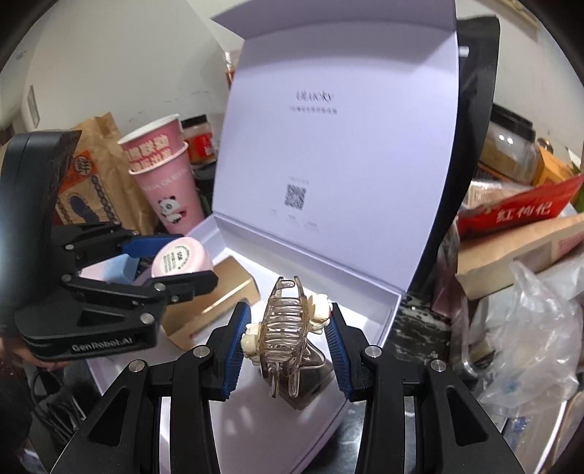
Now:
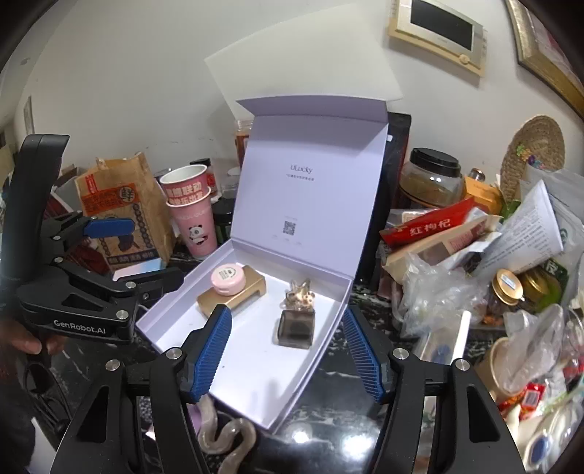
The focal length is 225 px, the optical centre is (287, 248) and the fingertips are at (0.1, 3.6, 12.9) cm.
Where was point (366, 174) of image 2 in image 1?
[432, 103]
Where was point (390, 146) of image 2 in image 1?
[468, 62]
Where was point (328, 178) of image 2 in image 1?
[362, 108]
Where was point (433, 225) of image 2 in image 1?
[529, 209]
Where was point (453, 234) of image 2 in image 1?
[568, 233]
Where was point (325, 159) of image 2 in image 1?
[356, 78]
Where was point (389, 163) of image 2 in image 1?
[470, 88]
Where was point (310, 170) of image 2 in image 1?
[330, 97]
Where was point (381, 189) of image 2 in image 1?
[460, 131]
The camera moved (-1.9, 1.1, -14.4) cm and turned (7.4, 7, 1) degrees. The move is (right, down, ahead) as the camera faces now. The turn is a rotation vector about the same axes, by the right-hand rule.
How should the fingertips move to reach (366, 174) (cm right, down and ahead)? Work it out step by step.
Same point in image 1: (432, 103)
Lens distortion: too large to triangulate
Depth by eye: about 27.4 cm
Right of the camera: about 10.4 cm
Down from the camera: about -9.9 cm
From the fingertips = (right, down, depth) - fingertips = (10.4, -9.9, 27.4) - (0.1, 3.6, 12.9) = (10.3, -13.5, 14.5) cm
Is that point where the fingertips would close? no
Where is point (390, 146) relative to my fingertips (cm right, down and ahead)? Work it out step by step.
Same point in image 1: (468, 62)
Lens distortion: too large to triangulate
Depth by eye: about 25.0 cm
Right of the camera: about 13.4 cm
Down from the camera: about -13.5 cm
From the fingertips = (right, down, depth) - fingertips = (13.4, -13.5, 25.0) - (0.1, 3.6, 12.9) = (13.3, -17.1, 12.1) cm
Is that point where the fingertips would close? no
